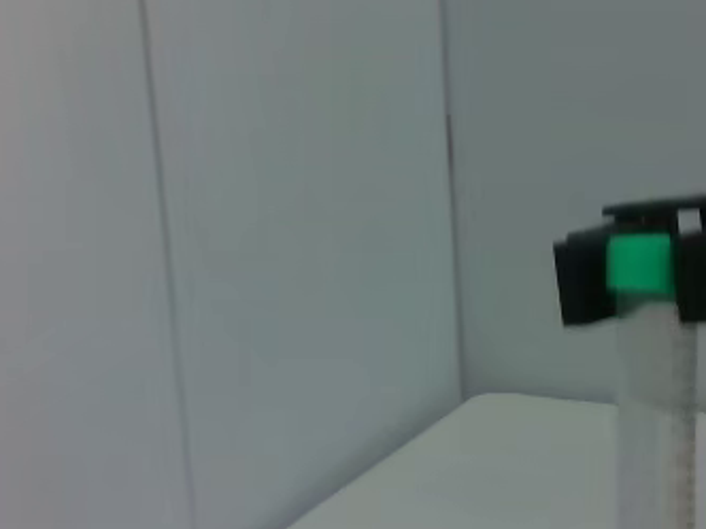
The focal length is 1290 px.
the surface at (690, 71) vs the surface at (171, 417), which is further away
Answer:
the surface at (690, 71)
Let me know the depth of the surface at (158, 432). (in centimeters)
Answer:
Somewhere near 67.1 centimeters.
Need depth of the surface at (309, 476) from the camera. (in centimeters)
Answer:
81.4 centimeters, roughly.
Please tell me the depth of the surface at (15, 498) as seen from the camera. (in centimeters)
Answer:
Maybe 57.8 centimeters.
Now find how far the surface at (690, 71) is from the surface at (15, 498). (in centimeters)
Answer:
I get 55.9 centimeters.
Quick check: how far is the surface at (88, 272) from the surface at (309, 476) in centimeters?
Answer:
approx 25.7 centimeters
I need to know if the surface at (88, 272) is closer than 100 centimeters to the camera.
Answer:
yep
